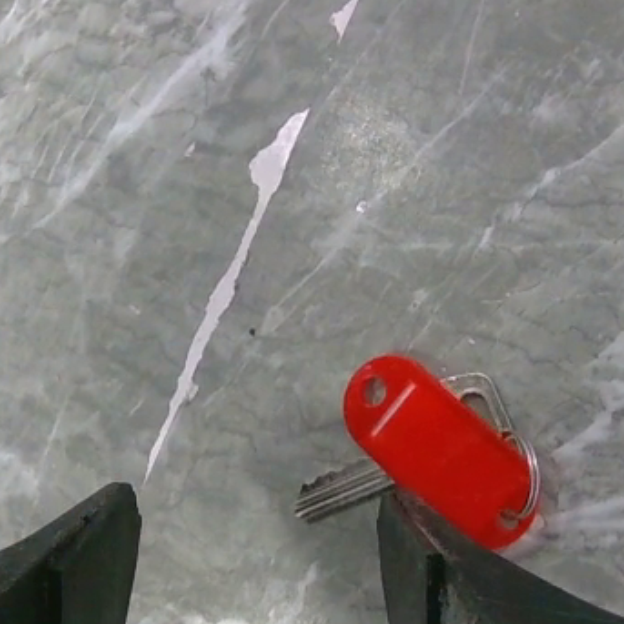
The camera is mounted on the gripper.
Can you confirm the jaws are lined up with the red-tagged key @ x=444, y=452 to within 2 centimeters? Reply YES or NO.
NO
